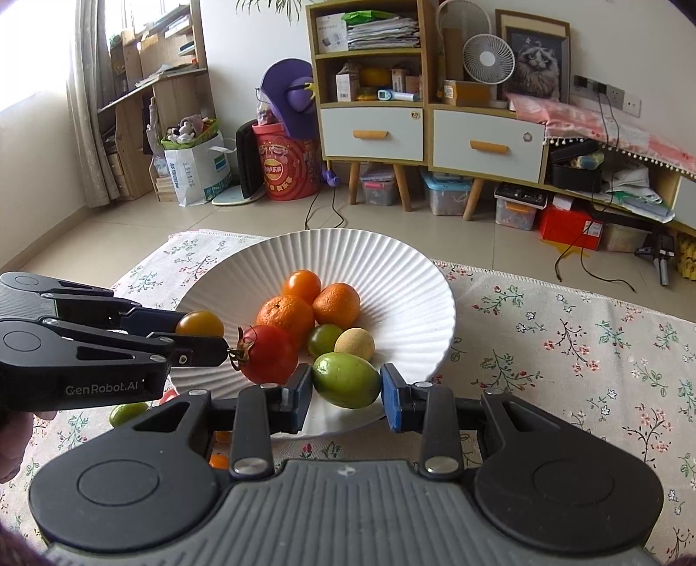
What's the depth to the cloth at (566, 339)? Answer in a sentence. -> It's roughly 0.228 m from the lens.
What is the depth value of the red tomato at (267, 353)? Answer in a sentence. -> The depth is 0.185 m.
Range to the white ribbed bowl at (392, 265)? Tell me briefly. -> Roughly 0.267 m from the viewpoint.
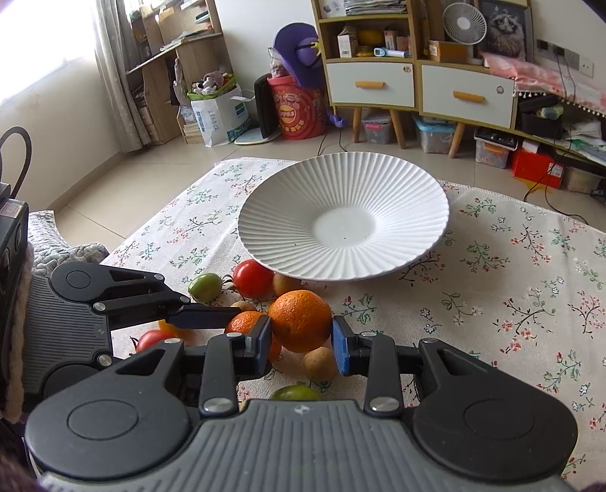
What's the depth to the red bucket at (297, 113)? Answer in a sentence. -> It's roughly 1.250 m from the lens.
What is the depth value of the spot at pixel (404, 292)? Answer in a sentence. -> The depth is 0.229 m.
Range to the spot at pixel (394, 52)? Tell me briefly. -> Roughly 0.823 m from the viewpoint.
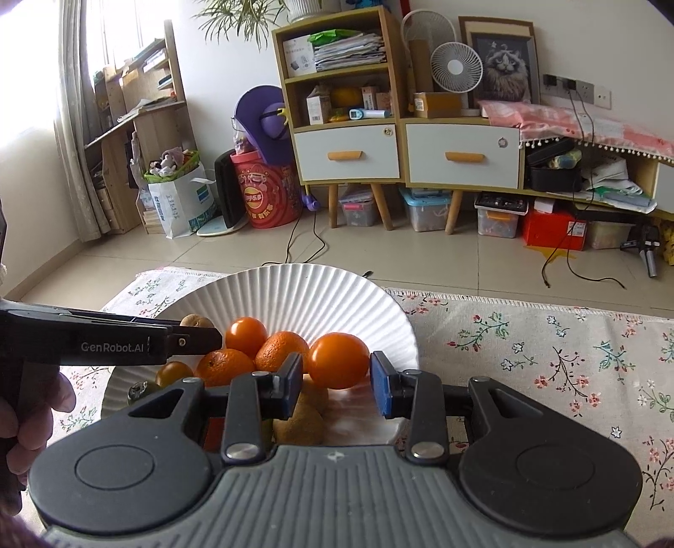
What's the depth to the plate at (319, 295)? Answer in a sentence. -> It's roughly 0.237 m from the lens.
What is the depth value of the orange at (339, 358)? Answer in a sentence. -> The depth is 0.137 m.
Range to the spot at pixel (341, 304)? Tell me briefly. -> Roughly 0.224 m from the viewpoint.
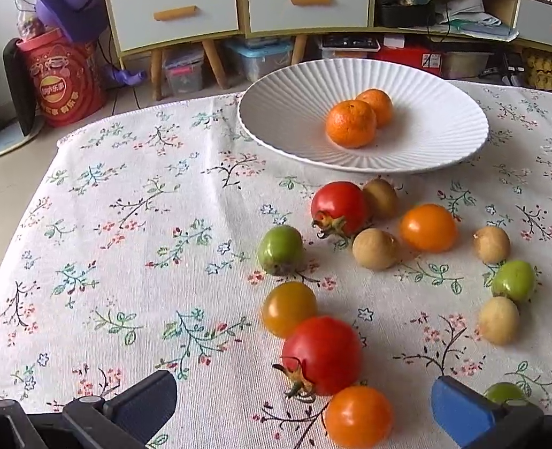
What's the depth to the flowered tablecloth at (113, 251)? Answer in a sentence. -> It's roughly 0.273 m from the lens.
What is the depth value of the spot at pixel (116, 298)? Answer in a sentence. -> The depth is 0.241 m.
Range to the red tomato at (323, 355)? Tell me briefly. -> Roughly 0.171 m from the viewpoint.
